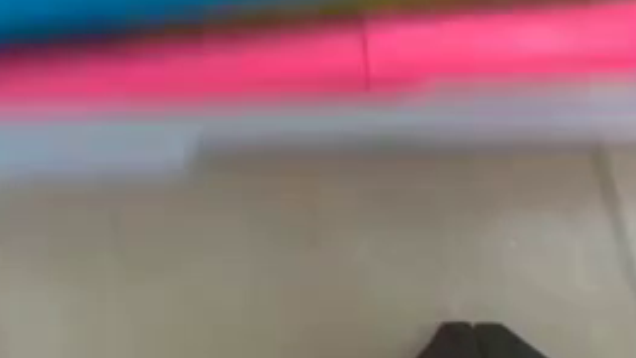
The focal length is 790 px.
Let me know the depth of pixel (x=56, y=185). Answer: 11.9cm
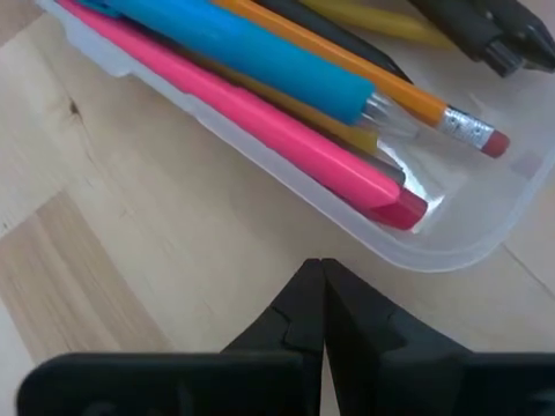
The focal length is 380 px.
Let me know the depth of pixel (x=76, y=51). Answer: 14.1cm
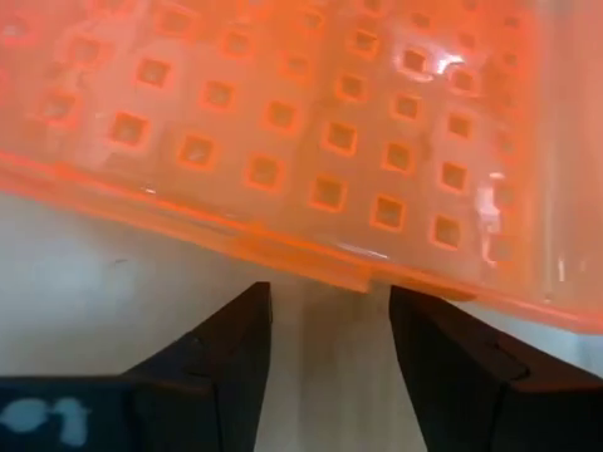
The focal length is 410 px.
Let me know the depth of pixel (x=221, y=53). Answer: 12.1cm
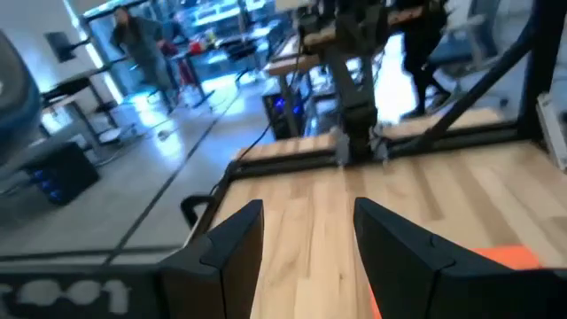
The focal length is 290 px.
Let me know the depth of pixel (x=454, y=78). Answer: 232.4cm
